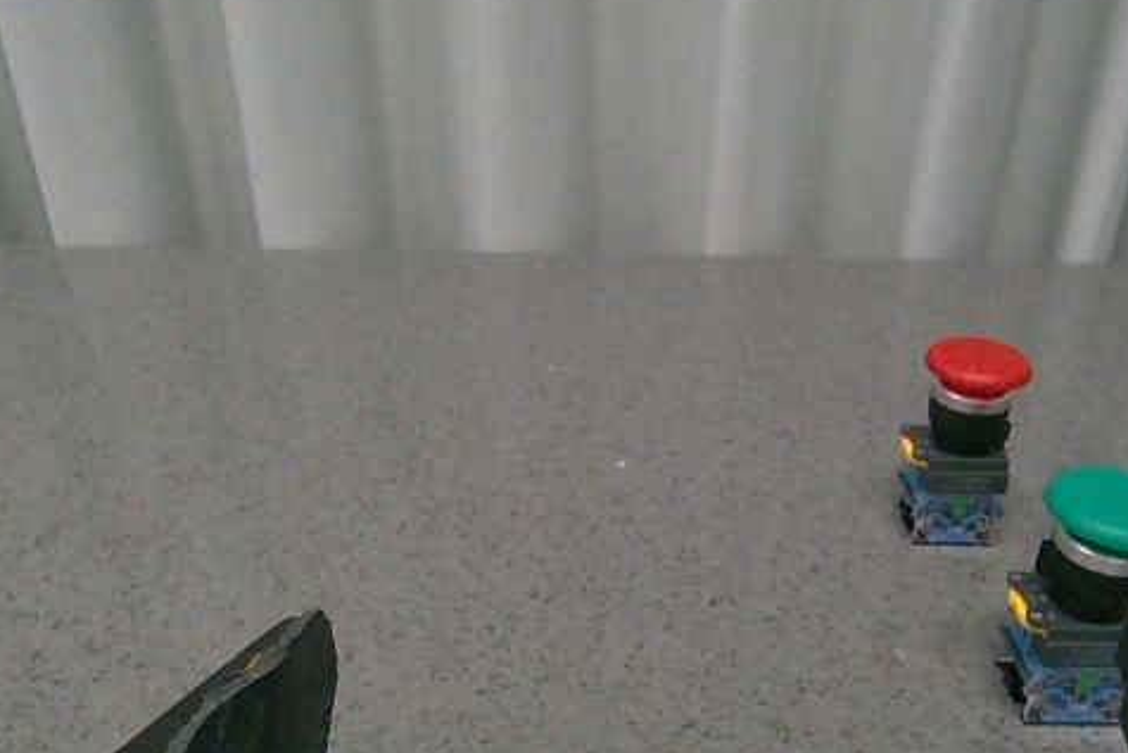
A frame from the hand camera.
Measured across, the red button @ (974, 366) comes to 4 cm.
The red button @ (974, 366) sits 34 cm from the camera.
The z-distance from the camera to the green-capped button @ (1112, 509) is 26 cm.
